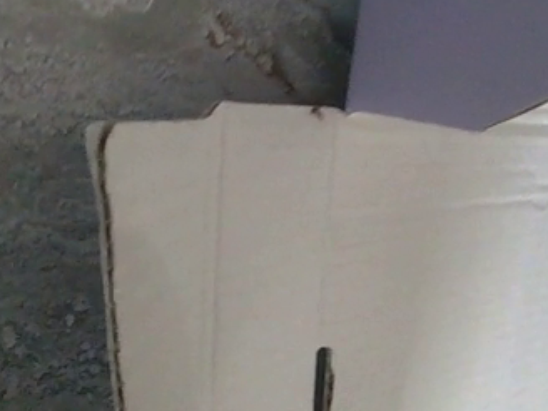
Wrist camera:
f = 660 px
Query: Camera distance of point column 10, row 405?
Result: 10.4 centimetres
Query: From where this photo was taken, how far away is point column 500, row 156?
Result: 18.0 centimetres
Query: Please determine whether point column 540, row 380 is closer to the camera than point column 403, row 296. Answer yes or no.
Result: no
